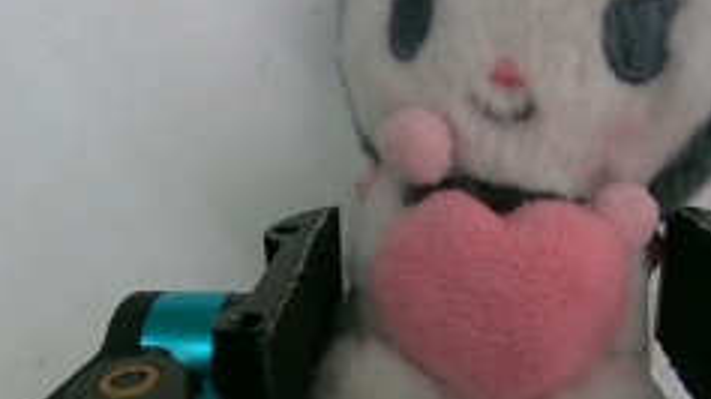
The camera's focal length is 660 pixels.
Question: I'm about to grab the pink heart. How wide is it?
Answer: 25 mm

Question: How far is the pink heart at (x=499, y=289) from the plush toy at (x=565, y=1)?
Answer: 40 mm

